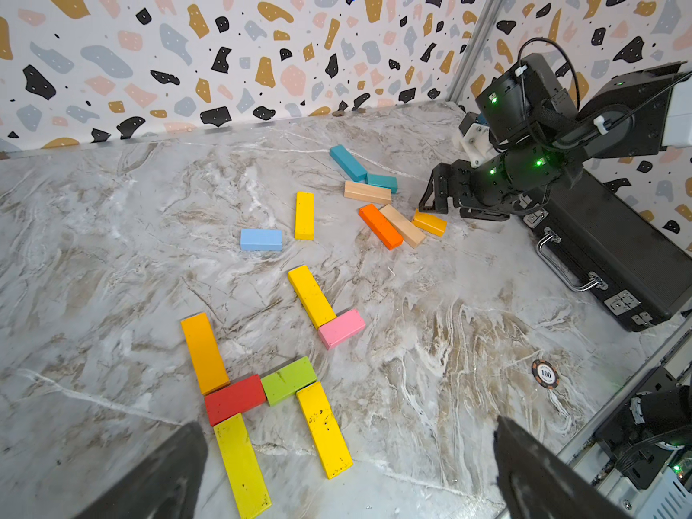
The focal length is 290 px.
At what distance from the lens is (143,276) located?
15.28 inches

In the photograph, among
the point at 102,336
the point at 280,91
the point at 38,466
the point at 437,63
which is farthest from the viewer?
the point at 437,63

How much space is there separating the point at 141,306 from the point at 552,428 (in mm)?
552

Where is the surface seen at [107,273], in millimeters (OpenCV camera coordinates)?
(-311, 17, 382)

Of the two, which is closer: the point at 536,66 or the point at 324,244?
the point at 536,66

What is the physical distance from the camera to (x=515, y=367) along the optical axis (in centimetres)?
41.4

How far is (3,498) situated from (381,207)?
1.803 ft

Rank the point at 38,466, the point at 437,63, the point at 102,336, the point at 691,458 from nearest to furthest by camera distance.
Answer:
the point at 38,466, the point at 102,336, the point at 691,458, the point at 437,63

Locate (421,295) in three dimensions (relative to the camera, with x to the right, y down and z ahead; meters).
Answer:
(0.117, 0.054, 0.452)

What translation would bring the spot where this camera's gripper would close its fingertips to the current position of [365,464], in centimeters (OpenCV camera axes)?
(2.1, 16.1, 22.4)

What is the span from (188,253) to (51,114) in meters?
0.315

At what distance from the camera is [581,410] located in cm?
39.7

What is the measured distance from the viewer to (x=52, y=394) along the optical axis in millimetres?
301

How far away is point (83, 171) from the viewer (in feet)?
1.517

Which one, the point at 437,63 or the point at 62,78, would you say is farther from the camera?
the point at 437,63

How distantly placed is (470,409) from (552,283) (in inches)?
11.45

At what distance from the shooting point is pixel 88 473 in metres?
0.272

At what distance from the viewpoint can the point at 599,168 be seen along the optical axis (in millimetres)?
638

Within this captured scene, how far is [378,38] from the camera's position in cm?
64.7

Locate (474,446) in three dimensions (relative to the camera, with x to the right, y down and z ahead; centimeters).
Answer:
(15.7, 21.5, 34.7)

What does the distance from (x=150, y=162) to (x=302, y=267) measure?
0.320 metres

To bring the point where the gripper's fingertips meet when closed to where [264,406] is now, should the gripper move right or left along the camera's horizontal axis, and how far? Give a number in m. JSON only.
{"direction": "left", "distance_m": 0.094}

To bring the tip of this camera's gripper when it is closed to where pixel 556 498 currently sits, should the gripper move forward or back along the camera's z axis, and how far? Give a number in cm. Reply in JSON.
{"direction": "back", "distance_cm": 3.1}

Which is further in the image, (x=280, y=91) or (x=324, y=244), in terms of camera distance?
(x=280, y=91)

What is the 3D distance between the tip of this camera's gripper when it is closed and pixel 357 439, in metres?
0.276

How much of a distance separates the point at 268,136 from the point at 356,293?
0.365 m

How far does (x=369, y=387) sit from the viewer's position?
36.3 centimetres
